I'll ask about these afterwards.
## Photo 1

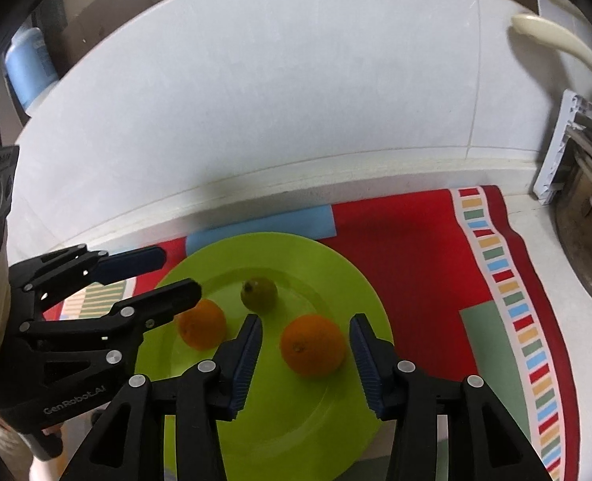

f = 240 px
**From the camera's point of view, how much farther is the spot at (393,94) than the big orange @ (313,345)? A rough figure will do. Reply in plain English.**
Approximately 34 mm.

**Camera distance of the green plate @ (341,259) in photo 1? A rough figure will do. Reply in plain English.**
Roughly 185 mm.

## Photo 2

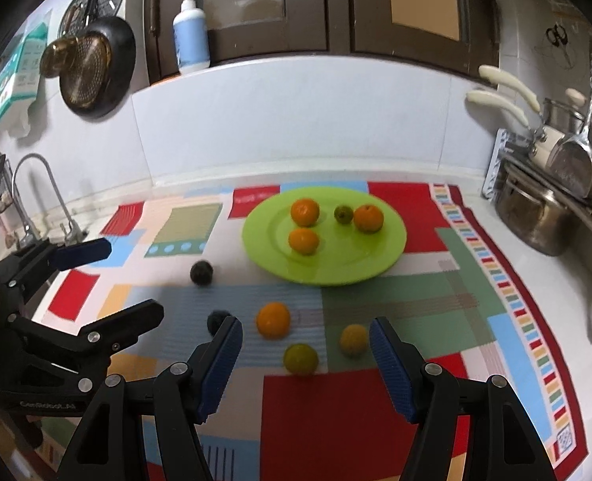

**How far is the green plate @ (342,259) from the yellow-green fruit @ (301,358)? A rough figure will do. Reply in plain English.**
roughly 140 mm

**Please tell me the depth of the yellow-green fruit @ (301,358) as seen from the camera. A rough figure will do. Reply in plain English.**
Around 175 mm.

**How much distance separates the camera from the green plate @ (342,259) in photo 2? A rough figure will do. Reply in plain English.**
The depth is 286 mm.

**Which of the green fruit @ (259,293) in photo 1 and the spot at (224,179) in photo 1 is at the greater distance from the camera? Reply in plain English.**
The spot at (224,179) in photo 1 sits farther back.

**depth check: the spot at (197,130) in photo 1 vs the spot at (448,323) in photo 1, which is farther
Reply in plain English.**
The spot at (197,130) in photo 1 is further away.

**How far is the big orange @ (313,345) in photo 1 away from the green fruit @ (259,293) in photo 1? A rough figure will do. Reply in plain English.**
Looks like 63 mm.

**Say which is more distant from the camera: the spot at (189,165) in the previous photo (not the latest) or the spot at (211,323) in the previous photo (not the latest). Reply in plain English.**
It would be the spot at (189,165) in the previous photo (not the latest).

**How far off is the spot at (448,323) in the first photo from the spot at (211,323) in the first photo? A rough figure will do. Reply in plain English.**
Close to 176 mm.

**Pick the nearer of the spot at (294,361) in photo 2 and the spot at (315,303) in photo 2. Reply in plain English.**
The nearer one is the spot at (294,361) in photo 2.

